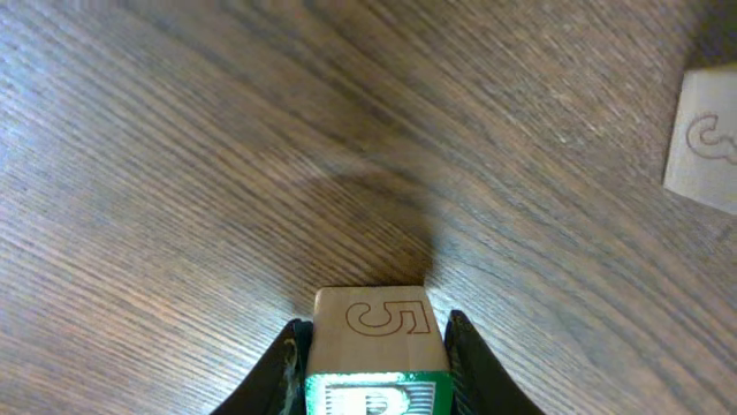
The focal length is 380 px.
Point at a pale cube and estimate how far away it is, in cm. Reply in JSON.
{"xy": [704, 137], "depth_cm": 8.7}
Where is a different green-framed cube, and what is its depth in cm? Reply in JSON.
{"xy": [371, 345], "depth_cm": 8.2}
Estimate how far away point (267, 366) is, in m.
0.069
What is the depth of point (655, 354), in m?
0.127
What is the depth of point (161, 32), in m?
0.076
